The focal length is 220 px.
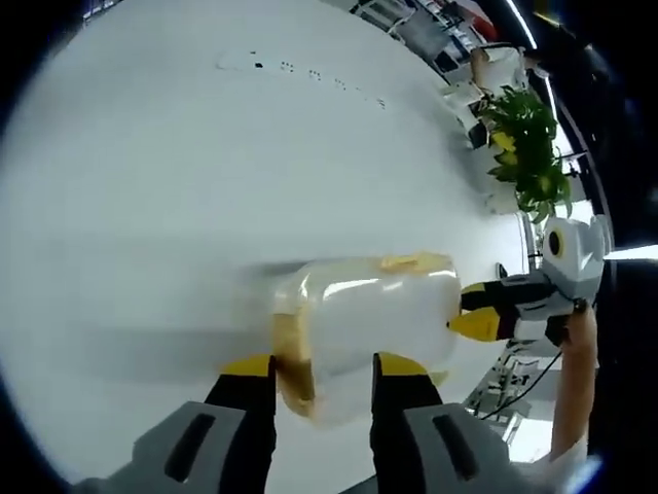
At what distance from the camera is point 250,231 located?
17.3cm

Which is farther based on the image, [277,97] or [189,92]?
[277,97]

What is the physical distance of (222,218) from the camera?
162mm

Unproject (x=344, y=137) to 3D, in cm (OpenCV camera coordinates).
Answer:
(2.4, -14.4, 24.1)

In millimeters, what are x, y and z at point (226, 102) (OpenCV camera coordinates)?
(-103, -158, 169)

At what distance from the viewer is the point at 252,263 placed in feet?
0.561

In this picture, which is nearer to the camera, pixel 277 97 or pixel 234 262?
pixel 234 262

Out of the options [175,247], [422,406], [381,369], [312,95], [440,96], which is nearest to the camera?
[422,406]

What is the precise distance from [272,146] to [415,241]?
8.52 inches

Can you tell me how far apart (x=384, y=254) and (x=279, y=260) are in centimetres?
12.4

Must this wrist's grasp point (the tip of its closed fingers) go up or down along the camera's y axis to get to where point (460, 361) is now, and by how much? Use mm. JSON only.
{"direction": "down", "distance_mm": 161}

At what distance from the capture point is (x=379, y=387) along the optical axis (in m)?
0.077

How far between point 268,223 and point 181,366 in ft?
0.471

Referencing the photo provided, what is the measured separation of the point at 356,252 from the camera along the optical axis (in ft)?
0.742

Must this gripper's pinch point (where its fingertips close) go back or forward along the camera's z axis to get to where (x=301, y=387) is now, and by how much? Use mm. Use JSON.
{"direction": "back", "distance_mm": 30}

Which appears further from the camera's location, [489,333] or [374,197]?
[374,197]

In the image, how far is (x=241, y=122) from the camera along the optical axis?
17.6cm

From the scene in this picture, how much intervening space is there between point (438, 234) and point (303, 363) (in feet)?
1.005

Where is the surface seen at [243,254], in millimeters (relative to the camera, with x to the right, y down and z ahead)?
(-67, 0, 168)

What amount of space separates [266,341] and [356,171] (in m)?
0.204

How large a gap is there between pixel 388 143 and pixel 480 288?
0.235m

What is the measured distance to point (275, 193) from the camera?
0.188 m

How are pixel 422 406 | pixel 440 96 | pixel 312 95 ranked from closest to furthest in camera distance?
pixel 422 406 < pixel 312 95 < pixel 440 96

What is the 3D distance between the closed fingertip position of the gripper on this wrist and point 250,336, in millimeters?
72

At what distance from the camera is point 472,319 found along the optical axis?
0.153 m

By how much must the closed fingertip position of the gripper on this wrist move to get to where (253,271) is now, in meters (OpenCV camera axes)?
(-0.056, -0.037, 0.047)

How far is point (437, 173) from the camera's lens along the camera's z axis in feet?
1.151
